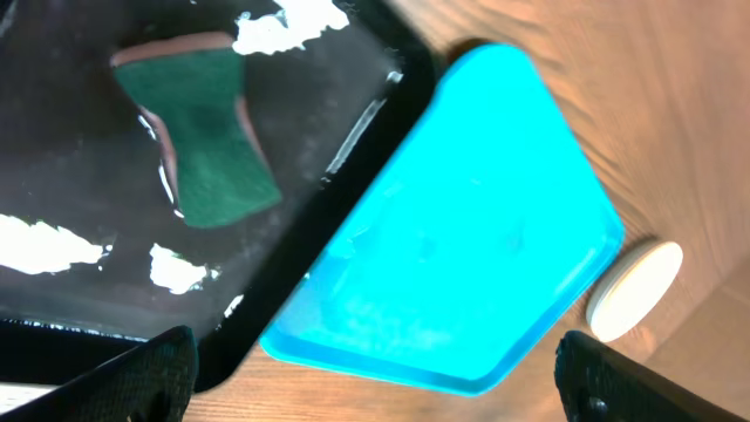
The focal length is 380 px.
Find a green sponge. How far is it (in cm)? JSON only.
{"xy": [183, 86], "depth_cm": 17.0}
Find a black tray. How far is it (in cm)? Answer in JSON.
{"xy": [340, 93], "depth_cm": 23.7}
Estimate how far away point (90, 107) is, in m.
0.182
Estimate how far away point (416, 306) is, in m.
0.385
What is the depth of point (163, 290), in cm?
24.8
